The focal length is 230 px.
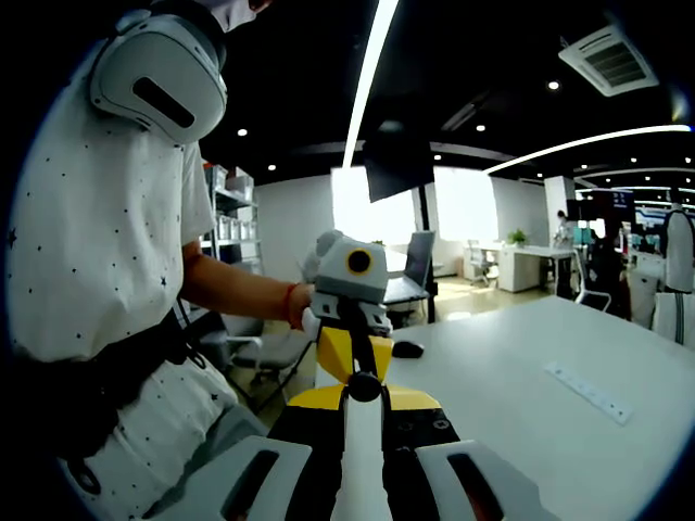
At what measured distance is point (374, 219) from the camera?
4468mm

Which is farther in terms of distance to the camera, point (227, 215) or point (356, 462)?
point (227, 215)

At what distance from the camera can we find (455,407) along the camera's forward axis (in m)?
0.395

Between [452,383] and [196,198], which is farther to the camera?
[452,383]

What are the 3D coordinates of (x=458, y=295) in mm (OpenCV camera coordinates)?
(1741, 298, 3750)

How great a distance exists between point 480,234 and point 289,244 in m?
4.228

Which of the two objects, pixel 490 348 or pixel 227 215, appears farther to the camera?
pixel 227 215

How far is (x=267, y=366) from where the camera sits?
132.9 centimetres

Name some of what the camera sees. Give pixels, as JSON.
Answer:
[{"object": "air vent", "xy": [606, 61]}]

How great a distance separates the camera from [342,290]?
0.806 ft

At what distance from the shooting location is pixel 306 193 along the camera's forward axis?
14.231ft

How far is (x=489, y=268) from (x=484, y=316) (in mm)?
3968

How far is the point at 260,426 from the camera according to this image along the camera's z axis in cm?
26.5

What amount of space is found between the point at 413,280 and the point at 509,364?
0.594m

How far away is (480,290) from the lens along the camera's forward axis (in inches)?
152.35

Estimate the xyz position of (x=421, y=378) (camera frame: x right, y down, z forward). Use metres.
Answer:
(0.157, 0.247, 0.520)

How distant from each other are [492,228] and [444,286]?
1.995m

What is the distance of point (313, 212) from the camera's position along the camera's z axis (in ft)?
14.382
